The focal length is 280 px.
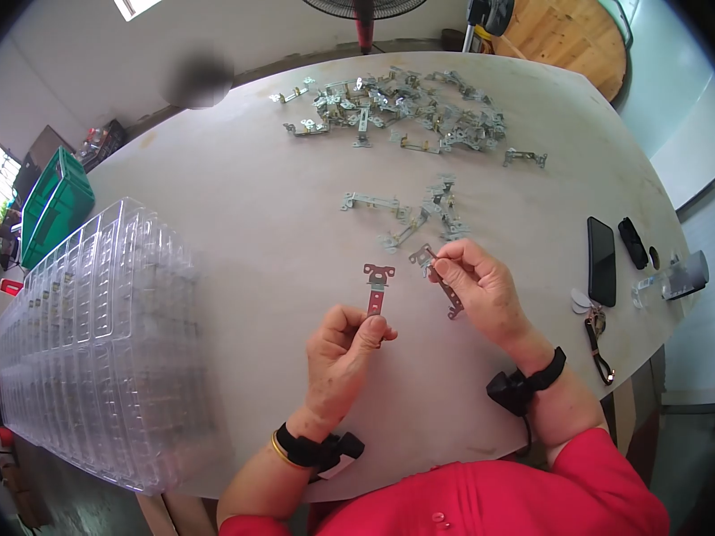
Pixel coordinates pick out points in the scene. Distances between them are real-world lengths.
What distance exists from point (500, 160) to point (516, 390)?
391 mm

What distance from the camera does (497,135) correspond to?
45.1cm

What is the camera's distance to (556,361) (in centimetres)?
25.5

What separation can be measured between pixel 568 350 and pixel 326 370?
367 millimetres

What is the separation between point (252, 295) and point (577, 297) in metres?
0.533

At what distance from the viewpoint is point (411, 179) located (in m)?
0.430

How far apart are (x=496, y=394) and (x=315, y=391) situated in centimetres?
21.7

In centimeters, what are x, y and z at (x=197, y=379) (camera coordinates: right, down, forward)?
(-20.9, 14.4, 29.4)

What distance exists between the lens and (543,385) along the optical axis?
0.846 ft

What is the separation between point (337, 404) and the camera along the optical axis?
0.836ft

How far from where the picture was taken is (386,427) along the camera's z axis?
0.320 meters

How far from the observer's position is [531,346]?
0.258 meters

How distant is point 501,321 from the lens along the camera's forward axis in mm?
260

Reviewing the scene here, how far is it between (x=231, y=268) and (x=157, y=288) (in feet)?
0.443

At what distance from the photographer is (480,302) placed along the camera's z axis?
0.888 feet

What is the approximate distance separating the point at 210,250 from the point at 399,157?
0.364 metres

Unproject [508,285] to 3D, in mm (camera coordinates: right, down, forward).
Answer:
(164, 17, 266)

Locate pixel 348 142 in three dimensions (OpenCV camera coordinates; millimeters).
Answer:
(-16, -231, 472)
